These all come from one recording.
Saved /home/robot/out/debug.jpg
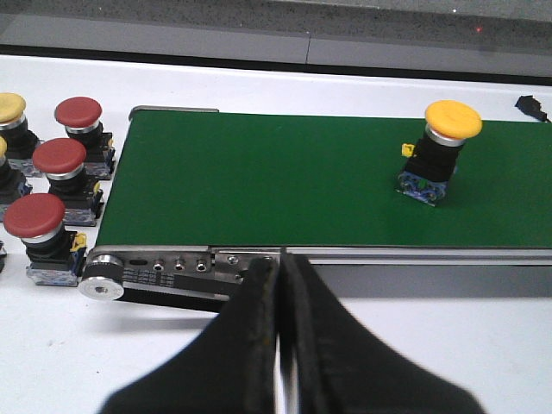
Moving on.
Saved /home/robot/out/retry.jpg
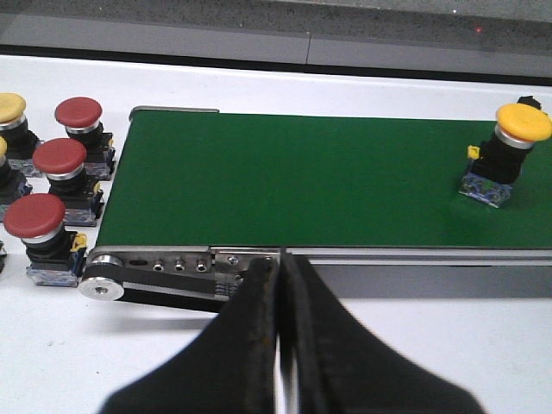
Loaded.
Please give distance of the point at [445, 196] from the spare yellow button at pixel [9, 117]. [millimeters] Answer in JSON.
{"result_mm": 362}

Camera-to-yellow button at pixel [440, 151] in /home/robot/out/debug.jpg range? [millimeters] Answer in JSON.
{"result_mm": 301}

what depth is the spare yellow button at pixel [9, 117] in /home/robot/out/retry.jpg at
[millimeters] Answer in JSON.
{"result_mm": 355}

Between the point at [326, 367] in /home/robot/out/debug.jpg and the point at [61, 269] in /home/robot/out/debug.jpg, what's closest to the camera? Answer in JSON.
{"result": "point at [326, 367] in /home/robot/out/debug.jpg"}

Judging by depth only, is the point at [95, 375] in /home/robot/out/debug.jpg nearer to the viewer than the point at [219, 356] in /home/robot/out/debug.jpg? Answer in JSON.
{"result": false}

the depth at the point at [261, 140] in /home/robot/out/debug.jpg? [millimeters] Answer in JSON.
{"result_mm": 368}

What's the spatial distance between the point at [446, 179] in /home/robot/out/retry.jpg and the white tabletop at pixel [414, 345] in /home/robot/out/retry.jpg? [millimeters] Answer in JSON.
{"result_mm": 134}

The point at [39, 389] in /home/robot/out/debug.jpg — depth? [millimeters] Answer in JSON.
{"result_mm": 282}

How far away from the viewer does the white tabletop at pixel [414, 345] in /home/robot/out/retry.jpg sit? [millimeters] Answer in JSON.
{"result_mm": 324}

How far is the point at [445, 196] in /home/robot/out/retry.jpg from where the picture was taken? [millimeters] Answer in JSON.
{"result_mm": 338}

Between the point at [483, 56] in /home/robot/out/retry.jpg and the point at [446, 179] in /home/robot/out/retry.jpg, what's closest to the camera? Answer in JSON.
{"result": "point at [446, 179] in /home/robot/out/retry.jpg"}

